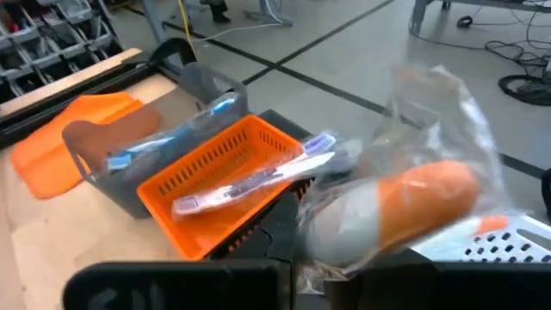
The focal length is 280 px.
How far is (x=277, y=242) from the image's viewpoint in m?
0.07

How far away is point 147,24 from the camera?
3293 mm

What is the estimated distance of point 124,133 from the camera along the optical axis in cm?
37.1

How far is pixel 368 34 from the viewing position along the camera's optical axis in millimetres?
2432

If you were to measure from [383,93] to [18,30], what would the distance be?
2.19m

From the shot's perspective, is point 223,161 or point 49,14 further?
point 49,14

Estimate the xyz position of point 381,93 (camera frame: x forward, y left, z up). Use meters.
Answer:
(1.825, -0.691, 0.413)

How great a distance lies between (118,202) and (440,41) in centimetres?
257.2

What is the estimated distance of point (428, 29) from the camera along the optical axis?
2.34m

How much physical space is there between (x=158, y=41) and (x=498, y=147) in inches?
97.16

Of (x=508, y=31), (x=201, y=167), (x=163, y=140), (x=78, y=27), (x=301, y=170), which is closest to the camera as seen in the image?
(x=301, y=170)

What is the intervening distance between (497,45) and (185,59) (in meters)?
2.40

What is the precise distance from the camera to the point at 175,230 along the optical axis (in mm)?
263

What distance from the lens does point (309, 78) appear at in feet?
6.75

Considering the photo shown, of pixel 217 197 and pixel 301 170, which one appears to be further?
pixel 217 197

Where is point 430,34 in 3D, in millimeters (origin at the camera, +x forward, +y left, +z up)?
(2290, -1273, 1015)

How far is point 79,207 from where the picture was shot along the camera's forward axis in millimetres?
344

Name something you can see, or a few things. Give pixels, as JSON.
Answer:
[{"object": "wrapped orange-handled brush", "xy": [387, 207]}]
